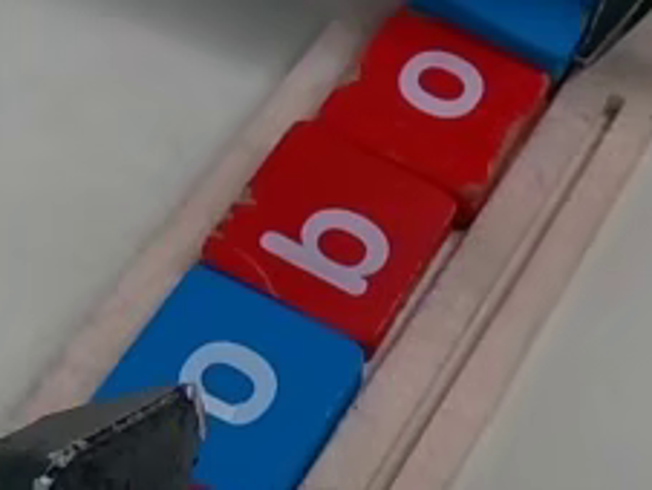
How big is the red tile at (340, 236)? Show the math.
Physical size ≈ 3.2 cm
Edges: (249, 184), (417, 280)
Apparent size = √((417 - 249)² + (280 - 184)²) = 193 px
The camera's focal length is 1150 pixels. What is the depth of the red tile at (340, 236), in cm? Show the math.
Distance = focal length × physical size / apparent size = 1150 × 3.2 / 193 = 19.1 cm
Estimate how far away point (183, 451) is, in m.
0.100
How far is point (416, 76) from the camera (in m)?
0.200
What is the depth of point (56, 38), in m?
0.201
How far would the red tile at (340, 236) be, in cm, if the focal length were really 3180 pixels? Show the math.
Distance = focal length × physical size / apparent size = 3180 × 3.2 / 193 = 52.7 cm
